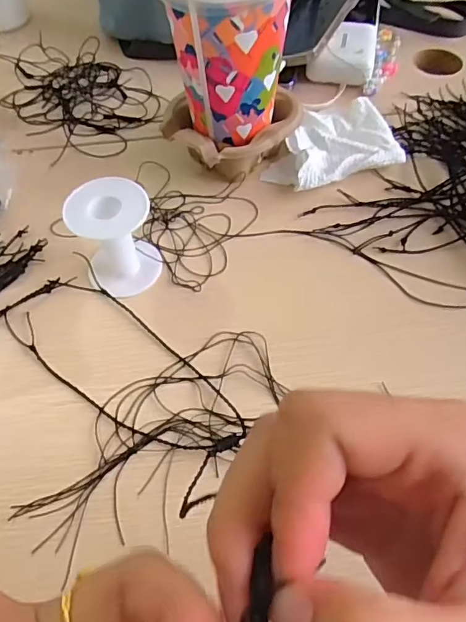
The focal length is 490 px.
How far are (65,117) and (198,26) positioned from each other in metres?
0.22

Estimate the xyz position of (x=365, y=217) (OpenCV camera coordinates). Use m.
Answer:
(0.112, -0.079, 0.410)

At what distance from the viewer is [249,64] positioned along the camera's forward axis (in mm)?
353

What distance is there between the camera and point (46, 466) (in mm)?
304

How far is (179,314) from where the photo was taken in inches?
14.24

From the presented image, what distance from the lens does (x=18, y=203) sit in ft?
1.42

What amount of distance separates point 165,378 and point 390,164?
10.87 inches

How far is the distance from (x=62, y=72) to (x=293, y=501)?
1.868ft

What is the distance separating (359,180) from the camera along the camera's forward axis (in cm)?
43.2

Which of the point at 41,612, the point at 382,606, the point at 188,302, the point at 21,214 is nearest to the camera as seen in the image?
the point at 382,606

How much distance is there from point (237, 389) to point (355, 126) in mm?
285

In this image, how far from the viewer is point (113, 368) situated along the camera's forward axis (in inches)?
13.37

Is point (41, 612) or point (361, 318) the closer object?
point (41, 612)

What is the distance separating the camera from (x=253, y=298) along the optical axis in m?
0.37

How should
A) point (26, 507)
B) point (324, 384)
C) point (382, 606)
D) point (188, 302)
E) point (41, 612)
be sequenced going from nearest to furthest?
point (382, 606) → point (41, 612) → point (26, 507) → point (324, 384) → point (188, 302)

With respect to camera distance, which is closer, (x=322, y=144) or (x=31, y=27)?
(x=322, y=144)

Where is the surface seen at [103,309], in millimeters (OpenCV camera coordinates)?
(-98, -1, 367)

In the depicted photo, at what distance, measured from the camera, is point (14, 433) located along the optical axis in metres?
0.32

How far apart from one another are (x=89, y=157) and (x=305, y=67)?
0.25m

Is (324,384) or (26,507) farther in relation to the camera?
(324,384)

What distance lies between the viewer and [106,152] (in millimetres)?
473

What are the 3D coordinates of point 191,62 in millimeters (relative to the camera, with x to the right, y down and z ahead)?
(-31, -185, 362)

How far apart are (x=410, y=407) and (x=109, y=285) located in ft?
0.97
